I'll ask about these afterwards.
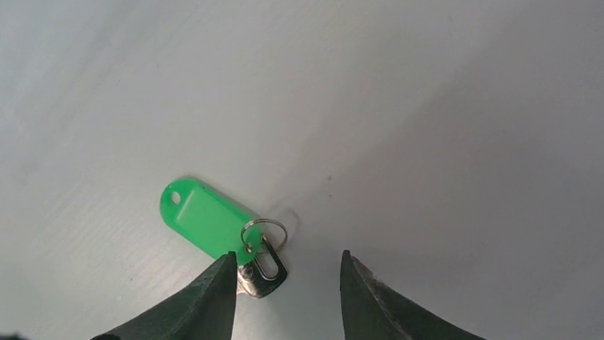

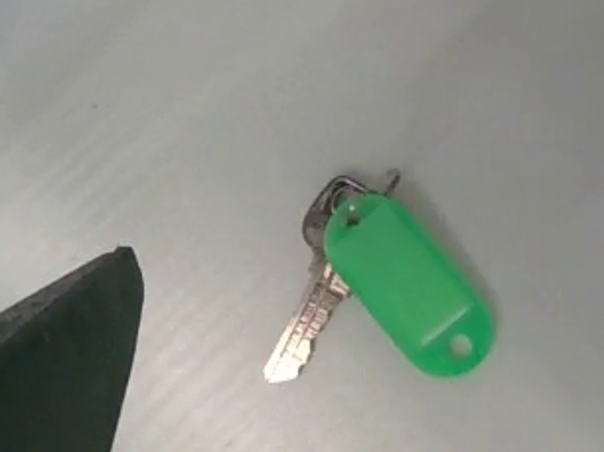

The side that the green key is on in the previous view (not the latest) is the left.
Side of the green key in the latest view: right.
